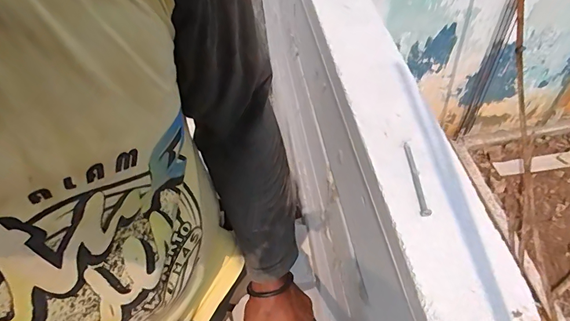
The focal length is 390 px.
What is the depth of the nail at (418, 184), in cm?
32.3
